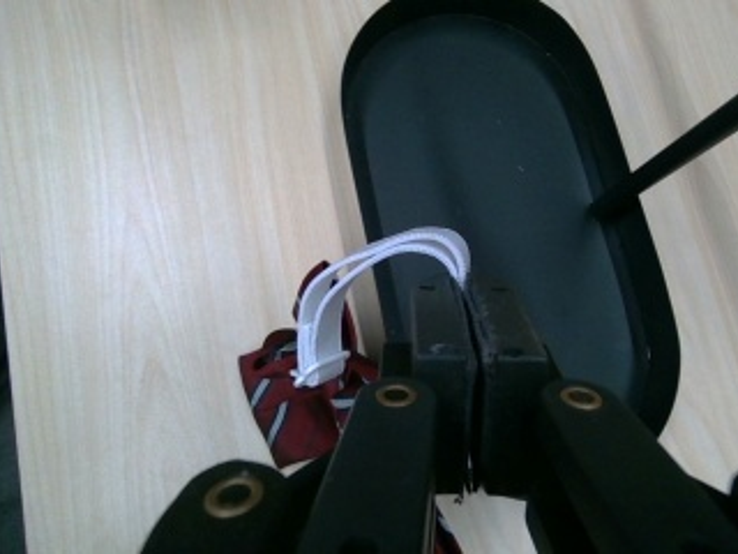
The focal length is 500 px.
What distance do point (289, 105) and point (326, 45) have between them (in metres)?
0.048

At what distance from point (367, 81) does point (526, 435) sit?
0.917 feet

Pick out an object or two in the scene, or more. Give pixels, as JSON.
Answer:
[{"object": "white elastic strap", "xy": [324, 324]}]

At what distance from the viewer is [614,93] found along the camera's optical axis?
0.321 m

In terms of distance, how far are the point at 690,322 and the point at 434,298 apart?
0.269 meters

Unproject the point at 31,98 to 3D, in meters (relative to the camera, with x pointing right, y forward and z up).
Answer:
(-0.197, 0.308, 0.105)

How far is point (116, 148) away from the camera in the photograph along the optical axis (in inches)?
11.91

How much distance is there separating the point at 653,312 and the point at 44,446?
0.334 metres

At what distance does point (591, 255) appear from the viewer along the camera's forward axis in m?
0.294

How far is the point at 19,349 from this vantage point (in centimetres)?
27.7

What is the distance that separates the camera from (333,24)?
1.064ft

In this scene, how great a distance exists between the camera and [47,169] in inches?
11.76

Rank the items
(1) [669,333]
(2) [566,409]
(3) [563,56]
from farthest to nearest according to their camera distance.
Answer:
1. (3) [563,56]
2. (1) [669,333]
3. (2) [566,409]

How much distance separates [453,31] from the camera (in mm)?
320

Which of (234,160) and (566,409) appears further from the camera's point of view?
(234,160)

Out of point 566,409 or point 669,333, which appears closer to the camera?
point 566,409

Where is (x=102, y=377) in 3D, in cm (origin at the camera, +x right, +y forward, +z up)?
(-14.0, 27.6, -5.3)

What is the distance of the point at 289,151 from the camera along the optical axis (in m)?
0.306
